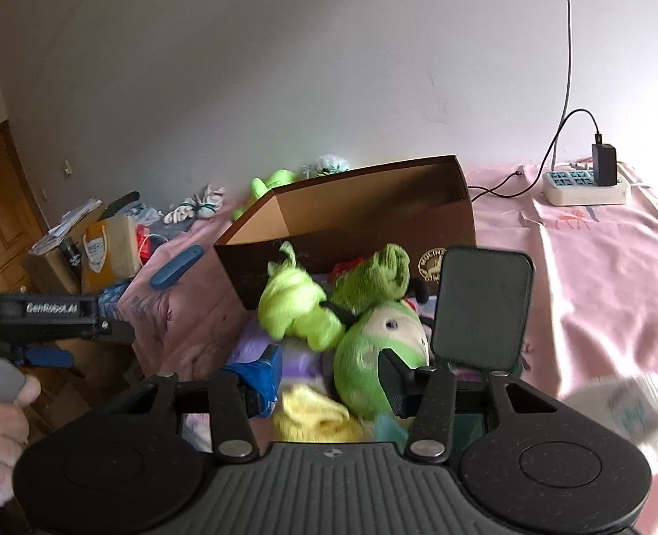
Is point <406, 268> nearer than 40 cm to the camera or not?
yes

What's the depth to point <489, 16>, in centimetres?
46.5 cm

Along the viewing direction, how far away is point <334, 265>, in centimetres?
35.4 cm

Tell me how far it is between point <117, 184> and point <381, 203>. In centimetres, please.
121.3 cm

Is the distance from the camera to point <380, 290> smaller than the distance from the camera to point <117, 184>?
yes

